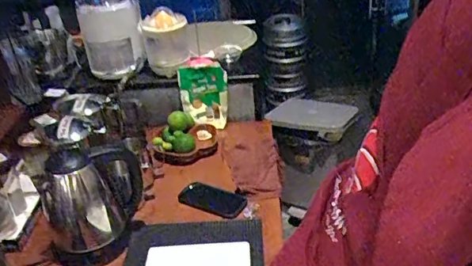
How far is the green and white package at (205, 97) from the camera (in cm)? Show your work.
Opposite edges: (201, 57), (201, 124)
Physical size across the line of sight ≈ 20.7 cm
Size in pixels = 124 - 57 = 67 px
Focal length ≈ 480 px
Distance = focal length × physical size / size in pixels = 480 × 20.7 / 67 = 148.3 cm
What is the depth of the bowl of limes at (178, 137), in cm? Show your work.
Opposite edges: (148, 142), (218, 142)
Physical size across the line of sight ≈ 20.1 cm
Size in pixels = 218 - 148 = 70 px
Distance = focal length × physical size / size in pixels = 480 × 20.1 / 70 = 137.8 cm
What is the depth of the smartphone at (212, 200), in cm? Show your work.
Opposite edges: (181, 191), (244, 209)
Physical size across the line of sight ≈ 16.2 cm
Size in pixels = √((244 - 181)² + (209 - 191)²) = 66 px
Distance = focal length × physical size / size in pixels = 480 × 16.2 / 66 = 117.8 cm
